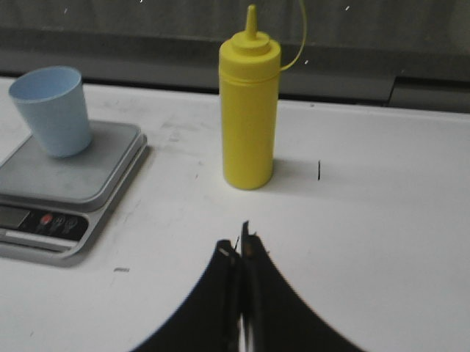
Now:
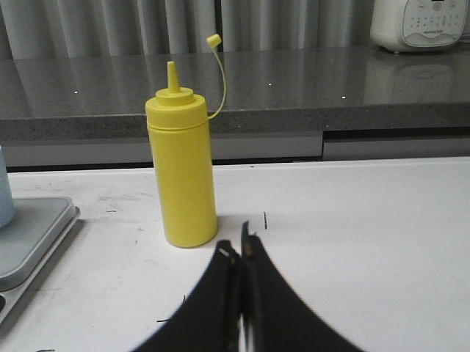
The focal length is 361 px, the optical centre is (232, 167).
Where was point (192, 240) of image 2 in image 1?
[247, 184]
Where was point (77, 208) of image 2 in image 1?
[145, 137]
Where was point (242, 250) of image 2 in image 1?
on the gripper
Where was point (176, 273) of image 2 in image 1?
[232, 213]
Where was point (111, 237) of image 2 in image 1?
[174, 167]
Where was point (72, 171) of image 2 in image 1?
[137, 89]
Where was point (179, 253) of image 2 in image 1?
[235, 193]
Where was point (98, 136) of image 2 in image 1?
[162, 58]
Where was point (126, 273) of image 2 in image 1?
[188, 206]
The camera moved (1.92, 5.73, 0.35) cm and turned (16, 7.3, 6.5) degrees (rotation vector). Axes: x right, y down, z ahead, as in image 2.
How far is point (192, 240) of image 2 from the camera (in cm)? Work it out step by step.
In image 1: (247, 184)
Lens distortion: small
Corrected for the turn = (247, 184) rotated by (-16, -7.3, -6.5) degrees = (208, 290)
Parallax in y = 290 - 240 = 50 px
Pixels from centre = 290 - 167 = 123 px
Depth = (focal length · move down - pixels from centre · move ahead) / parallax = (361 · 5.73 - 123 · 0.35) / 50 = (2068.53 - 43.05) / 50 = 2025.48 / 50 = 40.5 cm
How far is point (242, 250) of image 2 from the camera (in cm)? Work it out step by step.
In image 1: it moves with the camera, so can't triangulate
Depth by eye ≈ 10.6 cm
